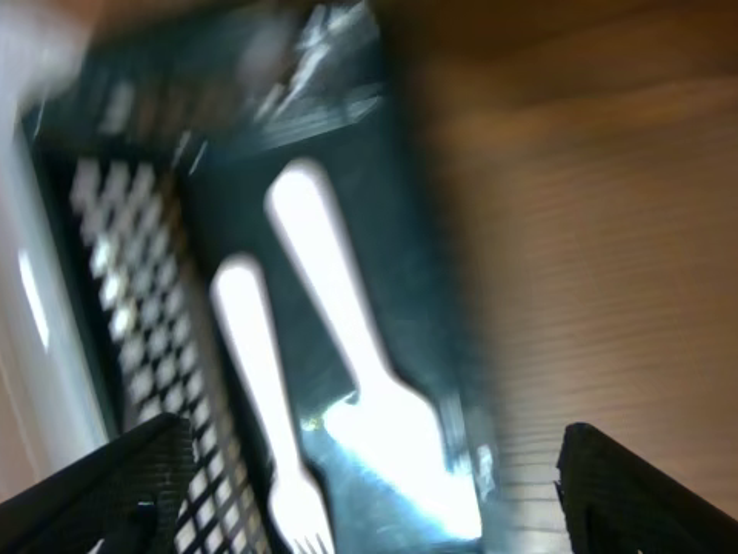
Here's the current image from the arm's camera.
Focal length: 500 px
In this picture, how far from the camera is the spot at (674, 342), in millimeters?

221

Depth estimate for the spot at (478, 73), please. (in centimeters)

21.9

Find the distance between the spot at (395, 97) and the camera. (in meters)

0.225

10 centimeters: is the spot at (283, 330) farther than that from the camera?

Yes

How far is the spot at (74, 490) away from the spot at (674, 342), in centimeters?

23.4

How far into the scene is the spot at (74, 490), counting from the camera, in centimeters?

6.8

